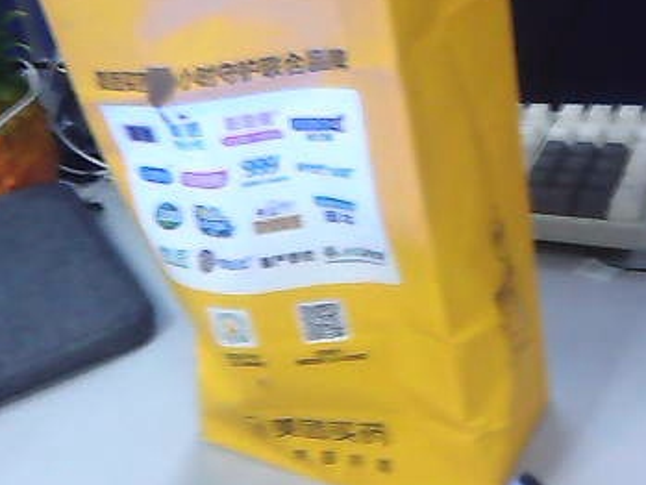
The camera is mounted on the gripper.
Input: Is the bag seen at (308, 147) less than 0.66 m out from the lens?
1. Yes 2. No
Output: 1. Yes
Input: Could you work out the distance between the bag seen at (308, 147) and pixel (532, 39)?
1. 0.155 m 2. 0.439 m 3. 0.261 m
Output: 2. 0.439 m
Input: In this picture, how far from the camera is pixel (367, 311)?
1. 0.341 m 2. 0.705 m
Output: 1. 0.341 m
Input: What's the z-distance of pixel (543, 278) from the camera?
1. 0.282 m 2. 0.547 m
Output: 2. 0.547 m
